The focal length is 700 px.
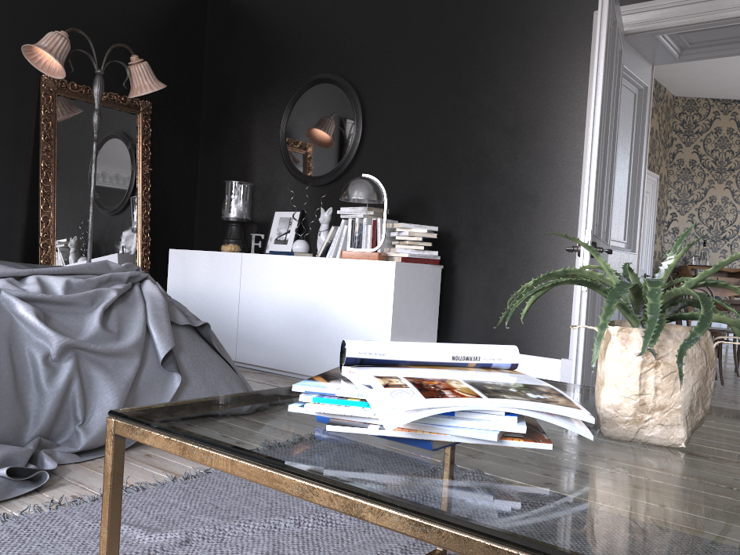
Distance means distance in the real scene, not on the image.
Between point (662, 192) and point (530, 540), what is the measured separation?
11232 millimetres

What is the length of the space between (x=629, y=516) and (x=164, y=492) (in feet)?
6.47

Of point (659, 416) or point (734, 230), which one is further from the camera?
point (734, 230)

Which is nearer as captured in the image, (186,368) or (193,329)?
(186,368)

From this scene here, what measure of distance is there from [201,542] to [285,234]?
4086 mm

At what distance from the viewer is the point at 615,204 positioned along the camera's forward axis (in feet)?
14.9

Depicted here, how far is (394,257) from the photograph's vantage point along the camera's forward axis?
4776 millimetres

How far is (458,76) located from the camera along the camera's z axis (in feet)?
16.3

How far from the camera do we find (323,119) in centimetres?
574

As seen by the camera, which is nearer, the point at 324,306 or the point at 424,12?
the point at 324,306

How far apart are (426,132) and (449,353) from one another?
13.6 feet

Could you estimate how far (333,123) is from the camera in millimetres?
5668

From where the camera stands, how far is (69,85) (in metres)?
5.69

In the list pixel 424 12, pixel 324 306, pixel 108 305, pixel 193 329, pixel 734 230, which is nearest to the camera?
pixel 108 305

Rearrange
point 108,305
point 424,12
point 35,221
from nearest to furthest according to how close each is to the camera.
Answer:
point 108,305
point 424,12
point 35,221

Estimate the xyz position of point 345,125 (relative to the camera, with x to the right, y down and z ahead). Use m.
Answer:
(-0.20, -1.21, 5.59)

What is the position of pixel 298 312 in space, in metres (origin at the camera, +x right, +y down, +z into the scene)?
(-0.51, 0.25, 4.99)

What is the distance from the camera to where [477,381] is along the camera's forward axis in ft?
3.50

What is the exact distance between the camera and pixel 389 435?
98 centimetres

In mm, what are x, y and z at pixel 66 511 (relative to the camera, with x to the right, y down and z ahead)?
(-951, 733, 2183)

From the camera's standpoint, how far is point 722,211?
11.1 m

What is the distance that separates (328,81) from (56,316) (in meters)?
3.40

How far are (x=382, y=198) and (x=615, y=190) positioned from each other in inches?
60.2
